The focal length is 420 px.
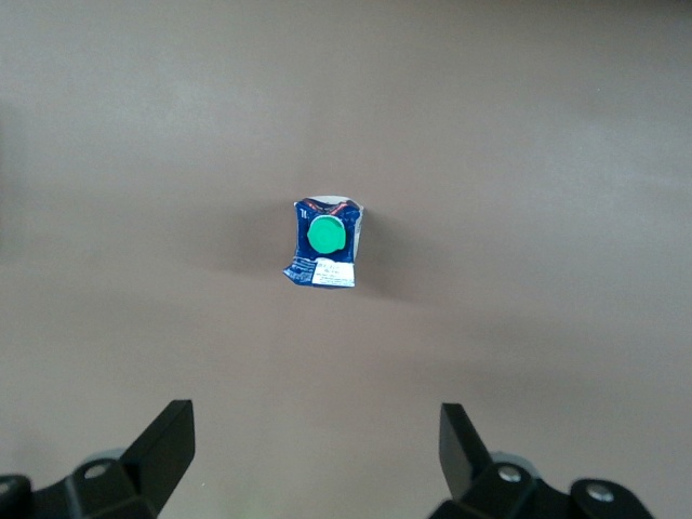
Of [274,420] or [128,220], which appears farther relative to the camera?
[274,420]

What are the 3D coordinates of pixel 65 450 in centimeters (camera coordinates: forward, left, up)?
(62.2, 42.5, -28.4)

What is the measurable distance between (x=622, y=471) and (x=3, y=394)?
0.919m

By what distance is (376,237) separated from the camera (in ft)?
1.854

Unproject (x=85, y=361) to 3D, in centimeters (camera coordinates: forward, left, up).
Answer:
(59.9, 37.9, -14.5)

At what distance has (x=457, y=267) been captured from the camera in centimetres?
57.0

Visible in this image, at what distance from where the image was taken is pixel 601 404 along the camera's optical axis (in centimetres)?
59.9

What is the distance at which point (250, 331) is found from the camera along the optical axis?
0.588 metres

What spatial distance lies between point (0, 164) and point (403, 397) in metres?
0.637

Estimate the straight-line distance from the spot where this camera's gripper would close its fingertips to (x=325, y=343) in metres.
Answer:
0.430

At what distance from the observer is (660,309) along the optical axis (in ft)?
1.886

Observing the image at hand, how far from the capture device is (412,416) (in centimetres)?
60.6

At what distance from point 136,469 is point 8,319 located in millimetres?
641

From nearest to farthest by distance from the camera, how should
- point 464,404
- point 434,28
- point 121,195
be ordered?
1. point 434,28
2. point 121,195
3. point 464,404

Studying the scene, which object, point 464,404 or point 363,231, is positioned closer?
point 363,231

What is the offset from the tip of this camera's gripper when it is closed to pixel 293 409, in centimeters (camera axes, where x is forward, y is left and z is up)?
(44.3, 6.9, -15.5)

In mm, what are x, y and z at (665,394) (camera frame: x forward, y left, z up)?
(594, -454, -191)

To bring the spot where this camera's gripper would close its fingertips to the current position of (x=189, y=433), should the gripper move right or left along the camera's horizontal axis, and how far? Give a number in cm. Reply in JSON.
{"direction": "left", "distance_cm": 4.7}

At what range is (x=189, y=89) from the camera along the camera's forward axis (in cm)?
53.8

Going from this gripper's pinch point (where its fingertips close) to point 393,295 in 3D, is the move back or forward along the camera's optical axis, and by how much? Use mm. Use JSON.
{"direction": "forward", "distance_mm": 414}

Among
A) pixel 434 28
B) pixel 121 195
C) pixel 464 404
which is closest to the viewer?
pixel 434 28

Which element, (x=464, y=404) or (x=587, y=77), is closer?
(x=587, y=77)

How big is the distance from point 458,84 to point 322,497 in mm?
619

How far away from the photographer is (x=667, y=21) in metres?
0.517

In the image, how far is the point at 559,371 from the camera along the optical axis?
0.591m

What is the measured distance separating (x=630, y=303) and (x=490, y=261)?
0.207m

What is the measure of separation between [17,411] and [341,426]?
0.478 meters
